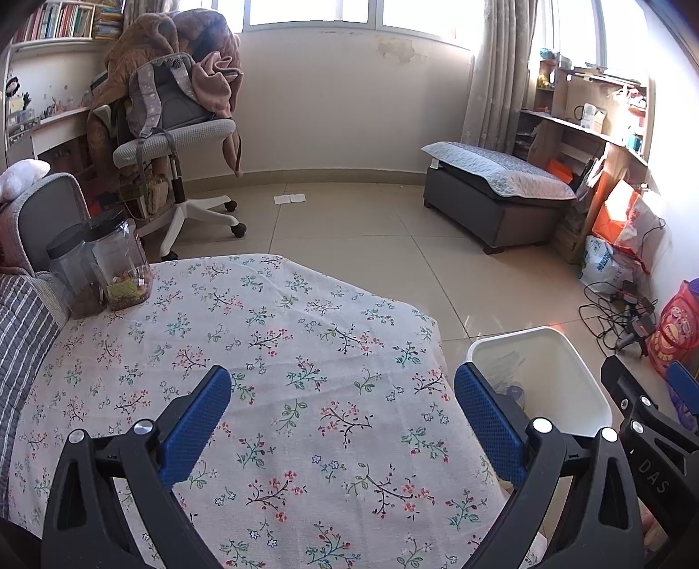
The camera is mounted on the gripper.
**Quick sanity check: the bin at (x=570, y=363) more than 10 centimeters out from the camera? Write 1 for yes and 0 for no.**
1

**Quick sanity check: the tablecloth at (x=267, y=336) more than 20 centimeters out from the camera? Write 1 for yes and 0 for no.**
1

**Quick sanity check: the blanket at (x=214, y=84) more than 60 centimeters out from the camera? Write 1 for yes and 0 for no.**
1

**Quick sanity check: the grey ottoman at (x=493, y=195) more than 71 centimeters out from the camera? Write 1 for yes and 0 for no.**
1

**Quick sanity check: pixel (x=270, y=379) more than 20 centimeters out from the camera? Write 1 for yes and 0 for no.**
1

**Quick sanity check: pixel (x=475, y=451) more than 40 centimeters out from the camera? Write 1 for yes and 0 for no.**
0

